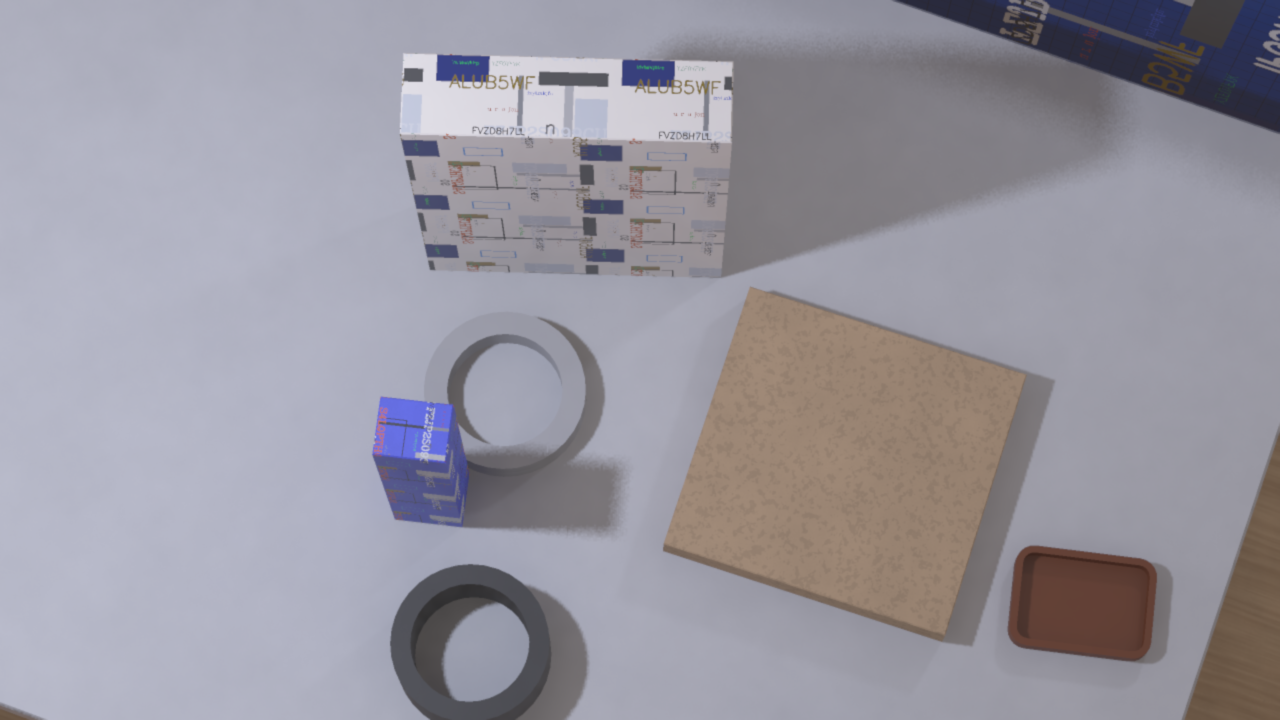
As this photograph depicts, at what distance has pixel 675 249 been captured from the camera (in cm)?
221.6

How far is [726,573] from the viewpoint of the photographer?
2.230 m

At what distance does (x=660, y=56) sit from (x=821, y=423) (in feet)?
0.934

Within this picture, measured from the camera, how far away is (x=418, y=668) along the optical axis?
2214 millimetres

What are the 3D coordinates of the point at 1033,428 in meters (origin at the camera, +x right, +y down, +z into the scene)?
(0.261, 0.045, 2.254)

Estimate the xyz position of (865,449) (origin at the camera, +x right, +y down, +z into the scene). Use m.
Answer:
(0.147, 0.059, 2.224)

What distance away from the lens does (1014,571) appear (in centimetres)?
222.0

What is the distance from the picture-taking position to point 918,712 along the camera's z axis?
86.88 inches

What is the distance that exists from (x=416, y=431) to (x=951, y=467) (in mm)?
378

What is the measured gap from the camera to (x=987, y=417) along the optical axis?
222.9cm

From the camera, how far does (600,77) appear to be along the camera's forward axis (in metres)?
2.006

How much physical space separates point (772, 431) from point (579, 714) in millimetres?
223

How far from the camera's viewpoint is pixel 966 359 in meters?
2.239

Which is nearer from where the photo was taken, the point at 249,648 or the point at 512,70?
the point at 512,70

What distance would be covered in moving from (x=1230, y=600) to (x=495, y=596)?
96.0 centimetres

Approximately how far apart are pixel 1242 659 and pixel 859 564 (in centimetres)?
83.2

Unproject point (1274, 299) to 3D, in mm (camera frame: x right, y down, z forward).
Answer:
(425, -41, 2276)

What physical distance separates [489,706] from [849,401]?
311mm

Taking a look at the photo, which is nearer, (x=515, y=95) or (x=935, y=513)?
(x=515, y=95)

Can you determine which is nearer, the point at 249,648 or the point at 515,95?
the point at 515,95

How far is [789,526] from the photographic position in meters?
2.211
